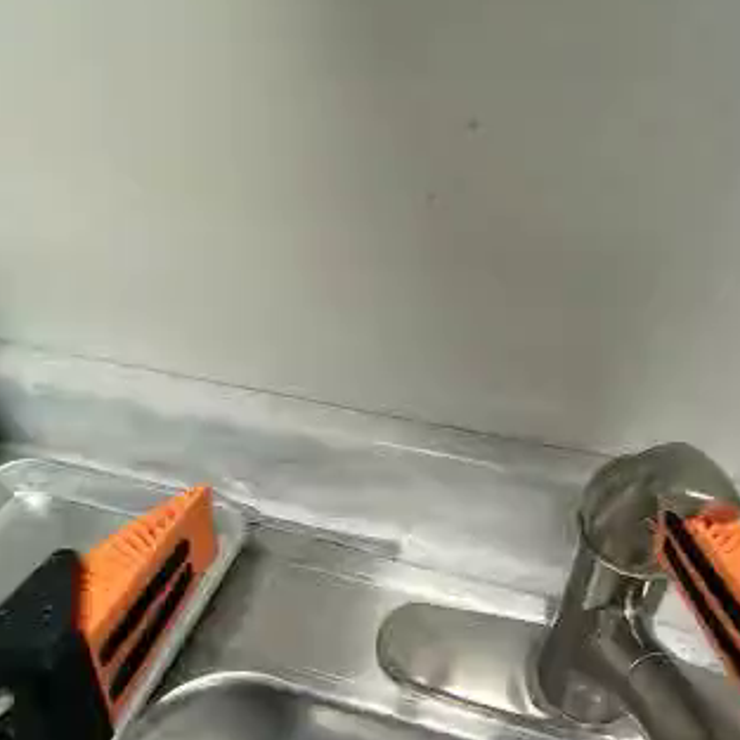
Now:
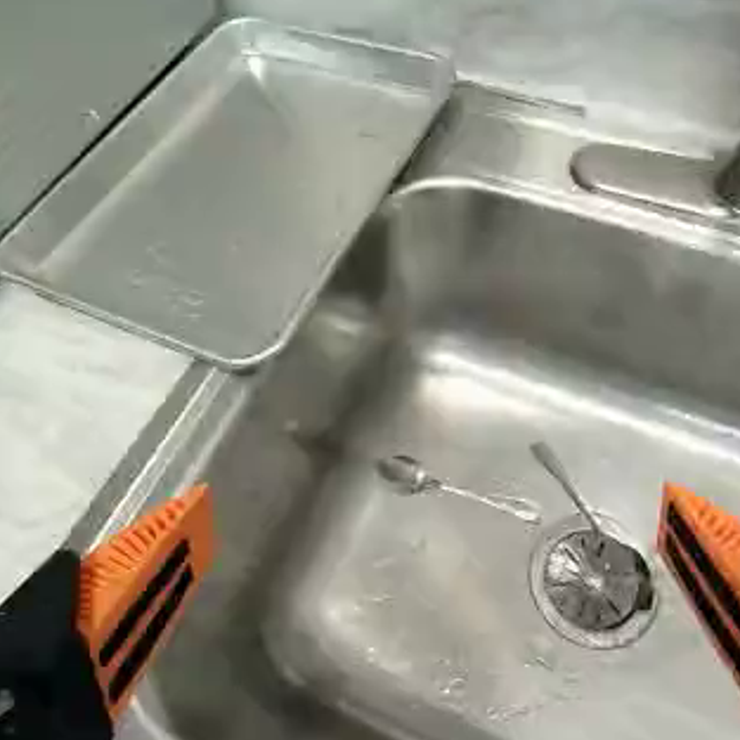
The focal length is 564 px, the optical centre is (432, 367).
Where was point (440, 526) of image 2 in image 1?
out of view
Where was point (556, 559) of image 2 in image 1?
out of view
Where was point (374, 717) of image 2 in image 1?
out of view
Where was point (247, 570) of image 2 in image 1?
out of view
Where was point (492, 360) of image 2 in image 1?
out of view
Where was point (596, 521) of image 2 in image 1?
out of view
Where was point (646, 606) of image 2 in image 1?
out of view
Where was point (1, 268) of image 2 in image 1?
out of view
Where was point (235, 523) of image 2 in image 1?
out of view
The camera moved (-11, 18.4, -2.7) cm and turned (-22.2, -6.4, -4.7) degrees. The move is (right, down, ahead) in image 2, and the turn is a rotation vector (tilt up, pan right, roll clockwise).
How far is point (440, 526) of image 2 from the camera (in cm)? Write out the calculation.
Match in image 1: out of view, so can't triangulate
Depth ≈ 52.7 cm
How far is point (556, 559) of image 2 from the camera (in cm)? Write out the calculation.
Match in image 1: out of view, so can't triangulate
Depth ≈ 51.4 cm
